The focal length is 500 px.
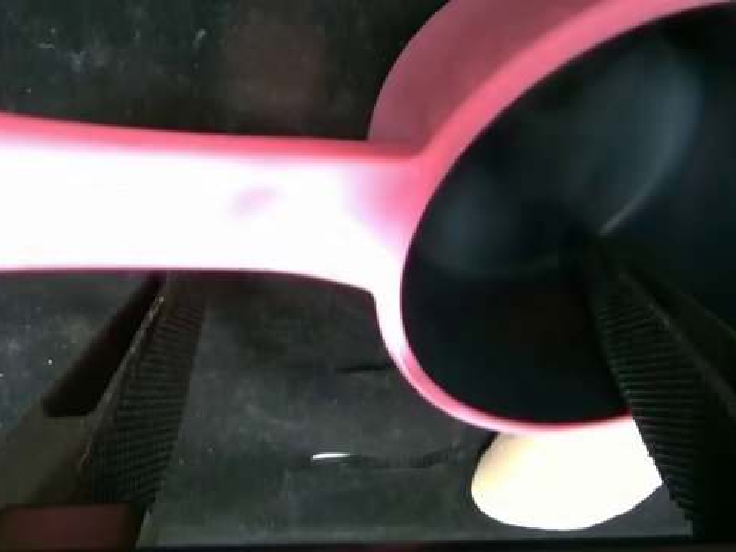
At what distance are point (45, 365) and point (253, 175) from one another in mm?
126

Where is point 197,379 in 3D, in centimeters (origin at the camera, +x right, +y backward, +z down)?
(-5.5, -15.7, 3.3)

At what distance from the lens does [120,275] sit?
13.0 centimetres

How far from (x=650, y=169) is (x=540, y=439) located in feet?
0.33

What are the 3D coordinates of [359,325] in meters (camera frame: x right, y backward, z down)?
(-0.003, -0.149, 0.015)

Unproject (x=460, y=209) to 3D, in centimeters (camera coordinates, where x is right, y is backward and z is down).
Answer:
(2.3, -12.4, -1.7)

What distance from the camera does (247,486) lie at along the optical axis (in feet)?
0.61

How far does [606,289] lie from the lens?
0.10 m

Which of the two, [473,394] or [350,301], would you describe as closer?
[473,394]

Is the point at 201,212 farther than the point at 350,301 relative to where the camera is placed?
No

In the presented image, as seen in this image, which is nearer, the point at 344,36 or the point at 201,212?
the point at 201,212

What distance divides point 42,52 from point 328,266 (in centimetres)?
7.7

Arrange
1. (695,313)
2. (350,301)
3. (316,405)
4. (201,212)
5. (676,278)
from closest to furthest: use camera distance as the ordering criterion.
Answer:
(201,212) → (695,313) → (676,278) → (350,301) → (316,405)

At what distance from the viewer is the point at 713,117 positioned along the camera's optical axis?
0.349 ft

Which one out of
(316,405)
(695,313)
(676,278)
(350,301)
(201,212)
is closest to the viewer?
(201,212)

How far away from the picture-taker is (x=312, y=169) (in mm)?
63

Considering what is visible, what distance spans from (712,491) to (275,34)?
110 mm

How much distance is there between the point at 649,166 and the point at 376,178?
0.09 metres

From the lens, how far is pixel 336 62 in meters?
0.10

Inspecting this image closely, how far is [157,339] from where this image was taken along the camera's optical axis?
8.9cm

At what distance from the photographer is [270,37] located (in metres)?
0.10

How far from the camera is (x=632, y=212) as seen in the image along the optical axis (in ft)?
0.41

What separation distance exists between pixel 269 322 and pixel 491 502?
120mm
